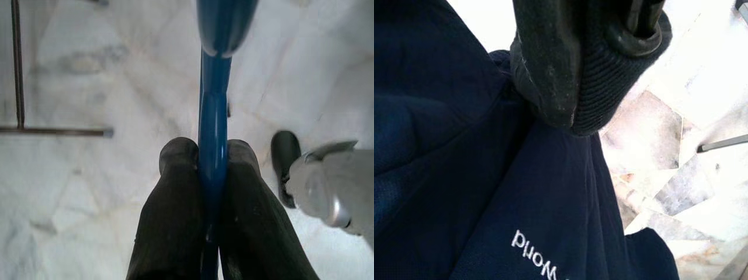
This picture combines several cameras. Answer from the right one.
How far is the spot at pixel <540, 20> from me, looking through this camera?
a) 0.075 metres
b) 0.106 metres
a
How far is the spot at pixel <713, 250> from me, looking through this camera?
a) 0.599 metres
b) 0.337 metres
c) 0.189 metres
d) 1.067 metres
d
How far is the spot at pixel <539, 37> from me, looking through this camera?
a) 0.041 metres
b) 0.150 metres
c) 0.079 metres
c
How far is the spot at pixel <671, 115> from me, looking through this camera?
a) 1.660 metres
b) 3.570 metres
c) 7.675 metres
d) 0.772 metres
d
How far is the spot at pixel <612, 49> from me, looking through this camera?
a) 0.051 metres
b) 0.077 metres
b
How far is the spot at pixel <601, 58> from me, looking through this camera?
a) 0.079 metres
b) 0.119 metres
a
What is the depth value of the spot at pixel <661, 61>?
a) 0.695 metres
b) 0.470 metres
a
